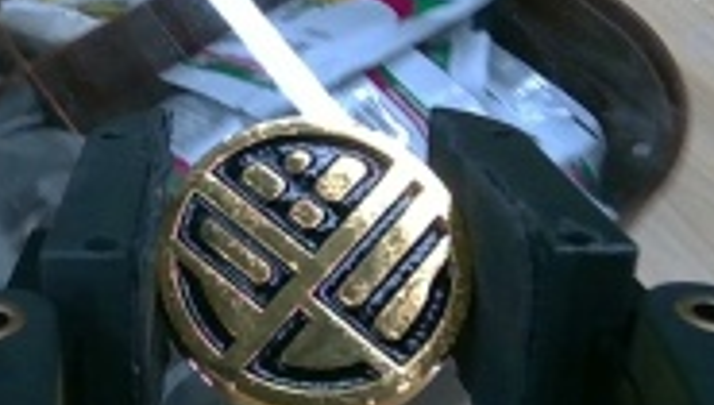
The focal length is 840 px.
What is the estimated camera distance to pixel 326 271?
8.8cm

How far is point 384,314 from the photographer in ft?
0.286

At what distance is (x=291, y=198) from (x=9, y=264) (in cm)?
11.3

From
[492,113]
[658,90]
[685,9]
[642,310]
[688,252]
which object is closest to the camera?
[642,310]

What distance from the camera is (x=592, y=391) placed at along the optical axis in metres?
0.080

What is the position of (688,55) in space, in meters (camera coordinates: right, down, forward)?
(0.109, -0.050, 0.294)

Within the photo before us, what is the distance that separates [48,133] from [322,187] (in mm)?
128

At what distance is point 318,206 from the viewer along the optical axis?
0.091m

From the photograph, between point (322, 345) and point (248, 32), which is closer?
point (322, 345)

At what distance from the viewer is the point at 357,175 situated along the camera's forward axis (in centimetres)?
9.3

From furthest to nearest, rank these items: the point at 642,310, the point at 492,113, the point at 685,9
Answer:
the point at 685,9 → the point at 492,113 → the point at 642,310

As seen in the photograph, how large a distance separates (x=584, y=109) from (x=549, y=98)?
10mm

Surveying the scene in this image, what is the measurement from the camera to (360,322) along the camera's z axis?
0.284 ft

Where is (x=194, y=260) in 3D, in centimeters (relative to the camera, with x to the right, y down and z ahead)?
(-1.7, 0.6, 8.8)

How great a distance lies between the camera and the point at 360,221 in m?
0.091

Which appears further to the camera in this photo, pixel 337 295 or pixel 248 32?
pixel 248 32

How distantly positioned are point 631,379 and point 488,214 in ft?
0.063

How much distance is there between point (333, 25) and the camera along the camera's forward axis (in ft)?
0.761

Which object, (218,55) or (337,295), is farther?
(218,55)

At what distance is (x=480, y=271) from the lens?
8.8 cm

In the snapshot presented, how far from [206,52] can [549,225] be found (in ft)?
0.590

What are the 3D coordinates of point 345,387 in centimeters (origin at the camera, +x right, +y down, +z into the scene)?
(-0.1, 1.8, 8.4)
